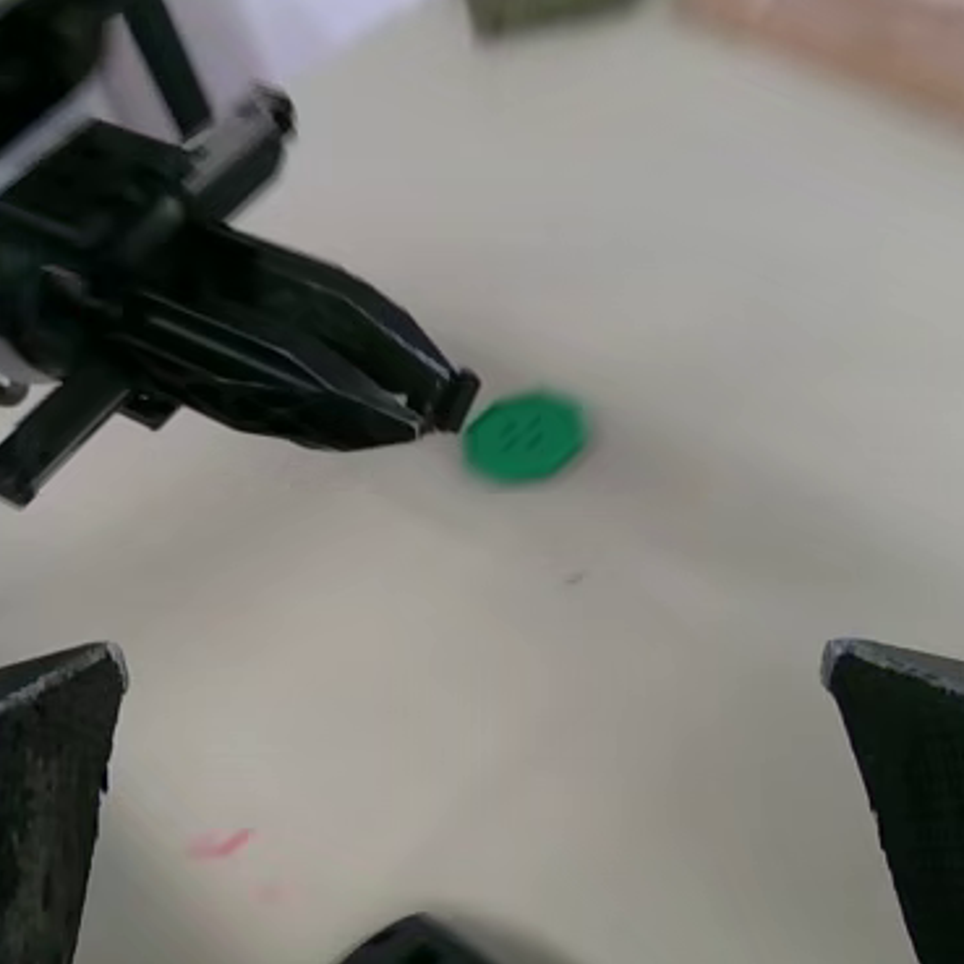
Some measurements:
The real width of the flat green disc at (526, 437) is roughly 4.9 cm.
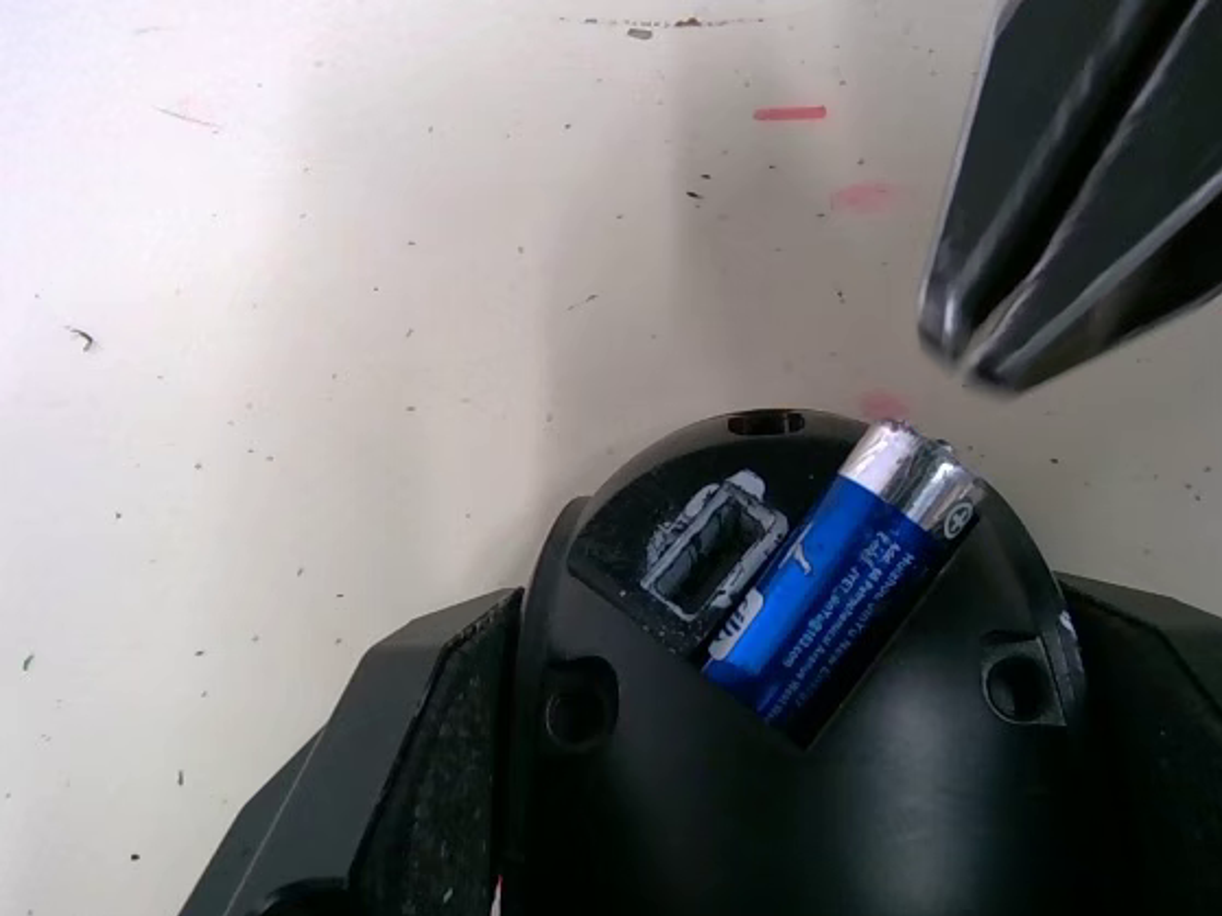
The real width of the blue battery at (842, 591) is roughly 1.2 cm.
